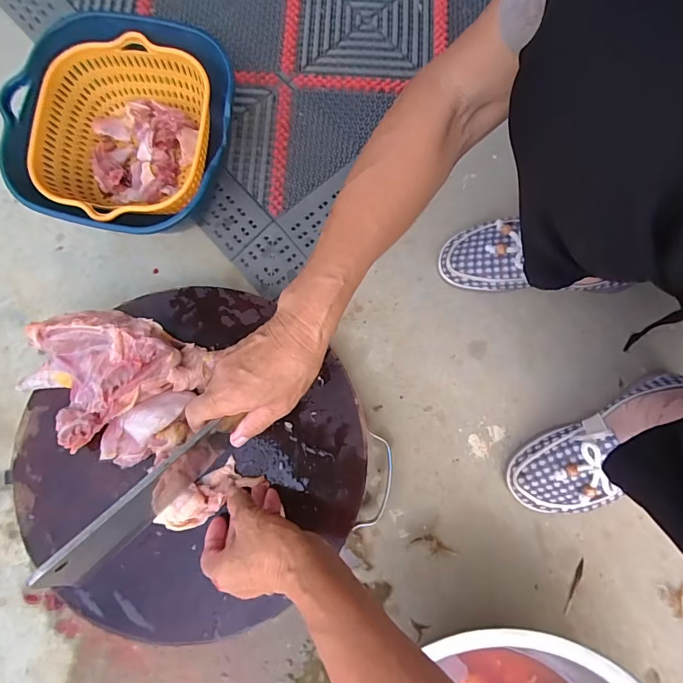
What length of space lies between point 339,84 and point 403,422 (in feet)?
1.51

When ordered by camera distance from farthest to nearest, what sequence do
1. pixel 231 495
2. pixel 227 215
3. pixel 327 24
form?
pixel 327 24
pixel 227 215
pixel 231 495

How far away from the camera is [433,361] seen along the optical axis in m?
0.51

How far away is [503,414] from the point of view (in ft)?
1.65

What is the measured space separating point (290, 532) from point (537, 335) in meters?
0.38

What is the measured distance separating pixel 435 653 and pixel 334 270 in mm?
334

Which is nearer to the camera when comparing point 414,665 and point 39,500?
point 414,665

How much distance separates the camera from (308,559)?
1.019 feet

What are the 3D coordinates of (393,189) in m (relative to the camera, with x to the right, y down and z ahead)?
(0.040, -0.116, 0.316)

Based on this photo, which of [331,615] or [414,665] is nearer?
[414,665]

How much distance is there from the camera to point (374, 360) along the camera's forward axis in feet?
1.67

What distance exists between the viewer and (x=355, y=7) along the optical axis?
599 millimetres

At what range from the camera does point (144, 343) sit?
0.43 metres

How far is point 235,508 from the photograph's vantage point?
37.7 centimetres

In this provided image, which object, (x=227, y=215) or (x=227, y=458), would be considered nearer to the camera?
(x=227, y=458)

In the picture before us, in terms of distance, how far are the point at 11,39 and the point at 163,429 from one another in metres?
0.63

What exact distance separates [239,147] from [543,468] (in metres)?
0.54

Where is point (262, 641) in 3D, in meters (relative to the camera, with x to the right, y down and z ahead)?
(-0.085, 0.325, 0.449)

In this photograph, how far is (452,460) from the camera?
49.0 cm

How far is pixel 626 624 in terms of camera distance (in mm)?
462

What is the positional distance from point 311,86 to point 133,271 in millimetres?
347

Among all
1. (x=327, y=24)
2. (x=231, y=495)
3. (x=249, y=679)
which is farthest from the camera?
(x=327, y=24)

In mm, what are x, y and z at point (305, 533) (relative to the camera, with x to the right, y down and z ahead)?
(-29, 156, 337)
